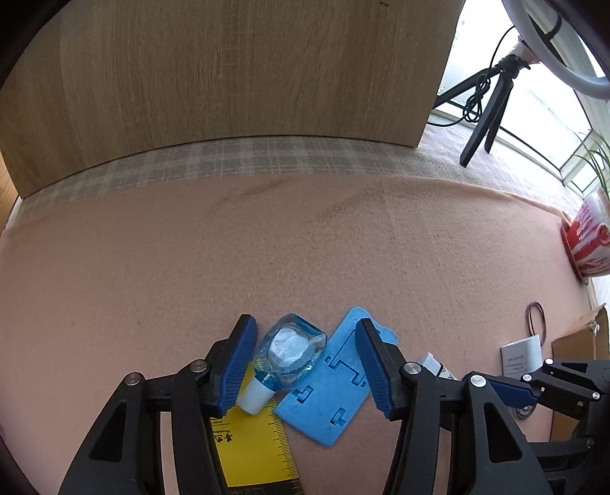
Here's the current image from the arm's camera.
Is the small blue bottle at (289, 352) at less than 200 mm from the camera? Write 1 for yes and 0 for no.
1
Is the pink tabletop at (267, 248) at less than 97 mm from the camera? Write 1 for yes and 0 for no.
0
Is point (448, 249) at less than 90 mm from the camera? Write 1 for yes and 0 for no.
0
